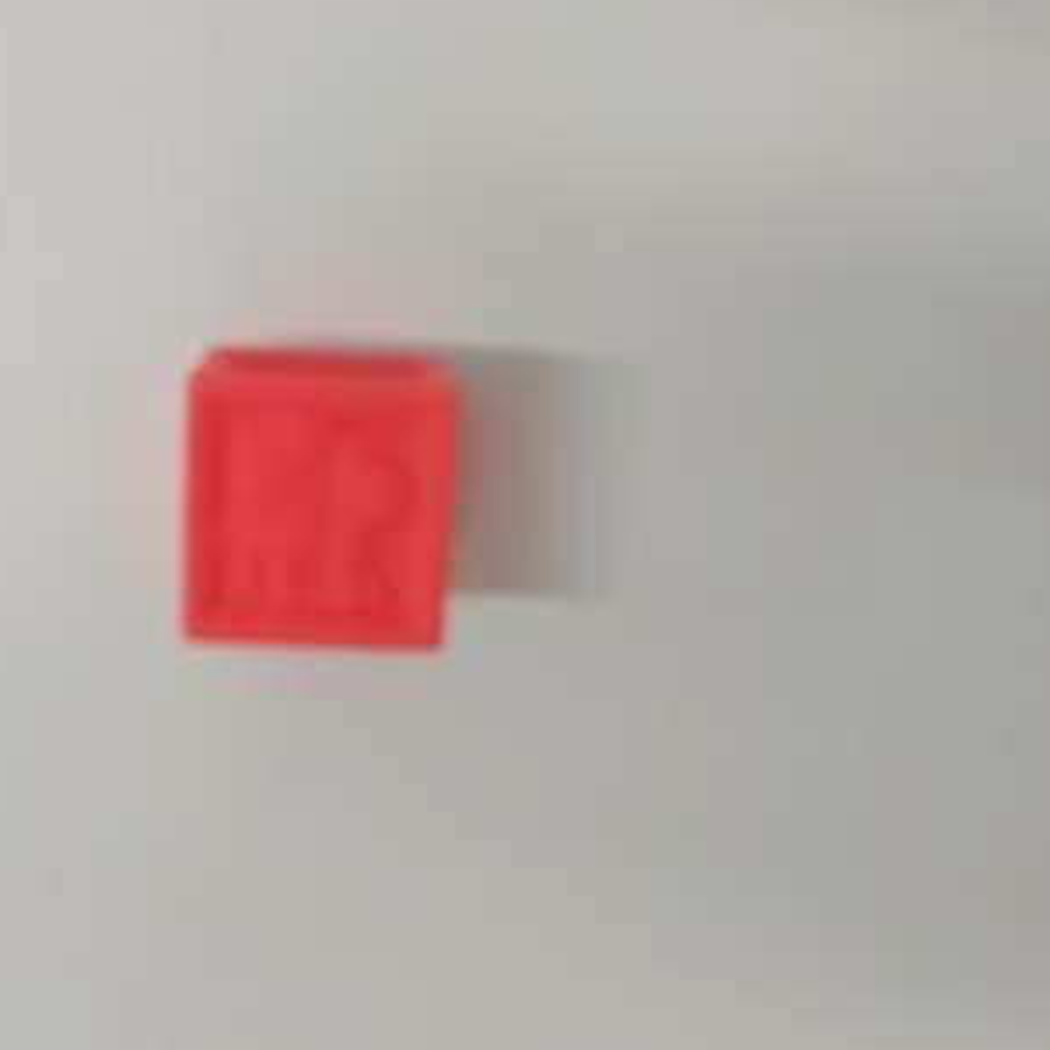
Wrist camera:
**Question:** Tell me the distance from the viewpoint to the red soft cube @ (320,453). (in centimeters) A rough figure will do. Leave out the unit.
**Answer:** 35

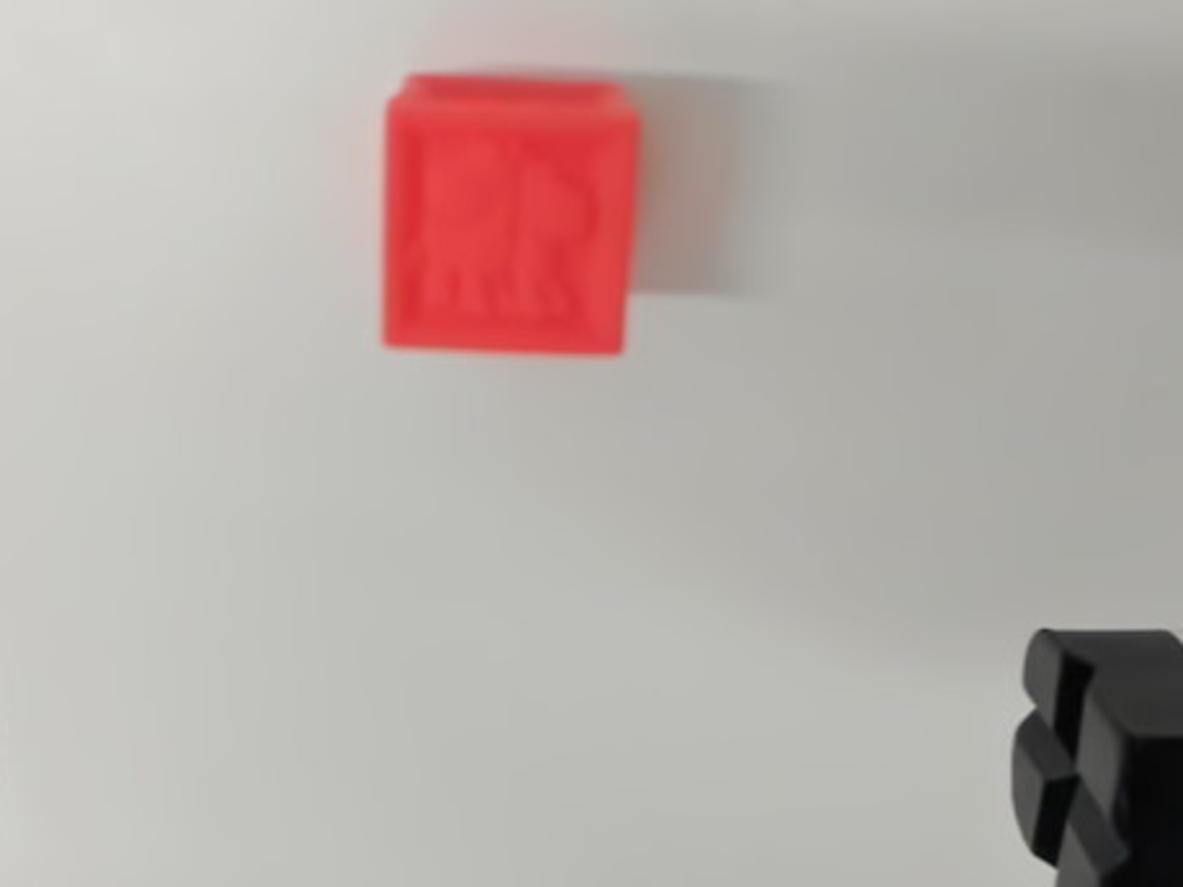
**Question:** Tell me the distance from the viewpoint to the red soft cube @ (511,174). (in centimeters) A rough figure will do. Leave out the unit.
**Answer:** 28

